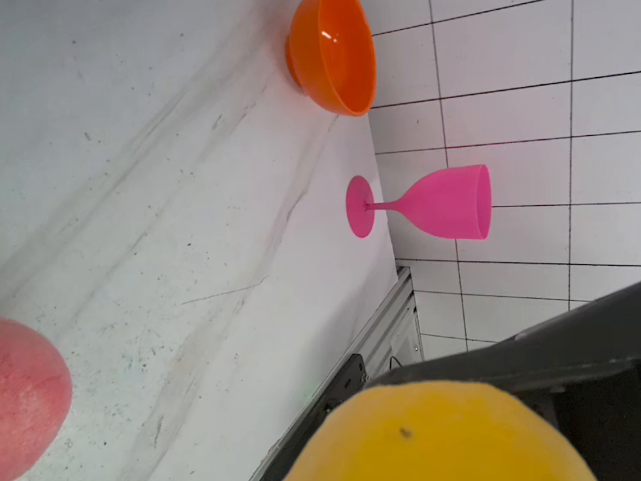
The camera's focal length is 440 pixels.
| depth at the spot at (397, 28) | 0.589 m |
| more distant: the spot at (631, 264) or the spot at (388, 422) | The spot at (631, 264) |
| the spot at (504, 178) observed depth | 0.583 m |
